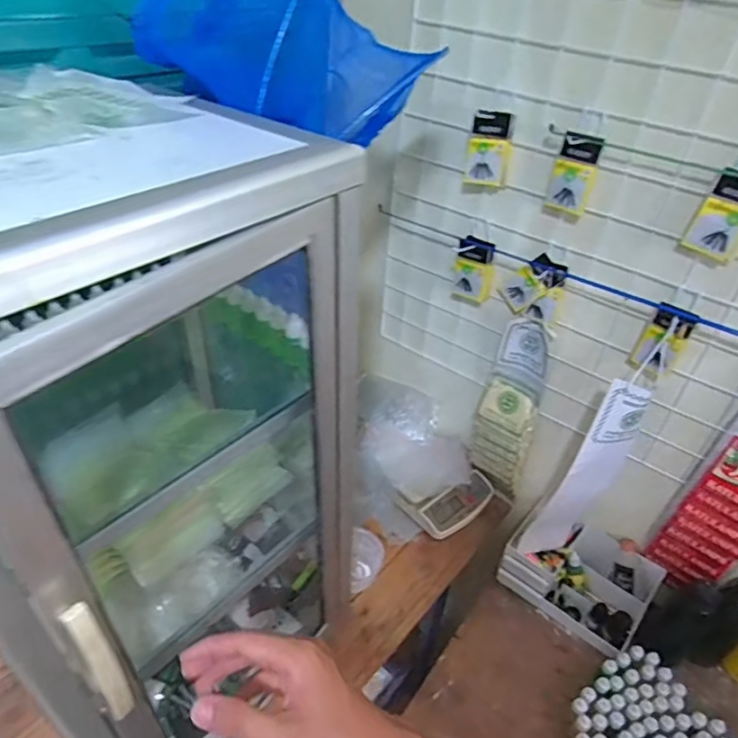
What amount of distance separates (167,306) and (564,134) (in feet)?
1.851

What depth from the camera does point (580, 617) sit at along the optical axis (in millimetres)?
943

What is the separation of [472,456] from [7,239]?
870mm

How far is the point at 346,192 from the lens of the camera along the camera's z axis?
436 millimetres

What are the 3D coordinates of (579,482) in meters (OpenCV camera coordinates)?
(0.304, 0.165, 0.810)

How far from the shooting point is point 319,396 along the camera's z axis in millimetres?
522

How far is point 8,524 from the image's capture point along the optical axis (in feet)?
1.023

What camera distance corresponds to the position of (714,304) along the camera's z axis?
0.695 metres

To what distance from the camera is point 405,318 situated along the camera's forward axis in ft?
3.290

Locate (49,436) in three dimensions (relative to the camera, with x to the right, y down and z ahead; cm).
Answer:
(-35.1, 7.4, 61.6)

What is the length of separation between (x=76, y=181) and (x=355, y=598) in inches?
28.14

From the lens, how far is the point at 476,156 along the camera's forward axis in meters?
0.758

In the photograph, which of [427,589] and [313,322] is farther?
[427,589]

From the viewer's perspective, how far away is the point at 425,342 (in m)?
1.006

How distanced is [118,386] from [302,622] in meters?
0.415

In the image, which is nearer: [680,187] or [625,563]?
[680,187]

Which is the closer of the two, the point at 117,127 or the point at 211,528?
the point at 117,127

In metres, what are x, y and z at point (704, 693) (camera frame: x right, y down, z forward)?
(0.509, 0.493, 0.850)

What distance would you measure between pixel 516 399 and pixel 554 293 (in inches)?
7.66

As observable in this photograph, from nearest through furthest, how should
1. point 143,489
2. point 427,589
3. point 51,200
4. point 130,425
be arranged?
point 51,200 < point 143,489 < point 130,425 < point 427,589

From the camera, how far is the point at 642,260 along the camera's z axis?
0.721m

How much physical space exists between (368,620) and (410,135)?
731 mm

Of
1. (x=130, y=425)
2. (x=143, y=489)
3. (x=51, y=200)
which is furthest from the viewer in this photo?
(x=130, y=425)
